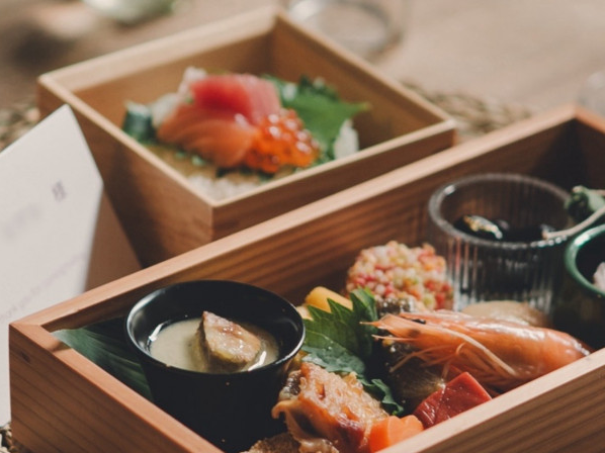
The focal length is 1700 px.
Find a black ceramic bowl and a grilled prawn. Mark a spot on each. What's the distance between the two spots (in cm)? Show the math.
Black ceramic bowl: pixel (218, 391), depth ≈ 49.0 cm
Grilled prawn: pixel (482, 345), depth ≈ 52.3 cm
Offset across the image ≈ 8.2 cm
Depth offset = 52.3 − 49.0 = 3.3 cm
Straight-line distance = √(offset across the image² + depth offset²) = √(8.2² + 3.3²) = 8.8 cm
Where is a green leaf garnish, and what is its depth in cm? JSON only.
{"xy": [348, 343], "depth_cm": 53.2}
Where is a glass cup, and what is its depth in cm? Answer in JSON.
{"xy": [500, 255], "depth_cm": 57.2}
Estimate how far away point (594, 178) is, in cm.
62.2
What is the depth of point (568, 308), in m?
0.546
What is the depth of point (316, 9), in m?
0.843
